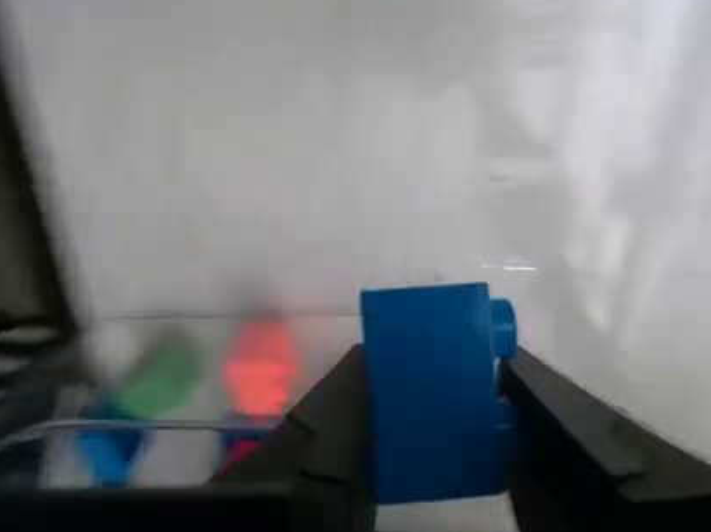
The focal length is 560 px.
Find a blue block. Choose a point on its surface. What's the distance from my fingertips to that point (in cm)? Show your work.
Where the fingertips would meet: at (433, 372), depth ≈ 10.9 cm
Blue block: at (438, 329), depth ≈ 8.1 cm
Ahead = object depth - fingertip depth = 8.1 - 10.9 = -2.8 cm
Right of the fingertips ≈ -0.2 cm
Down from the fingertips ≈ -1.1 cm
Total distance = sqrt(ahead^2 + right^2 + down^2) = sqrt((-2.8)^2 + (-0.2)^2 + (-1.1)^2) = 3.0 cm
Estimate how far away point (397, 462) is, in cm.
7.9
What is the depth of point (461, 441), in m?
0.08
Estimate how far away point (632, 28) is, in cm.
20.6
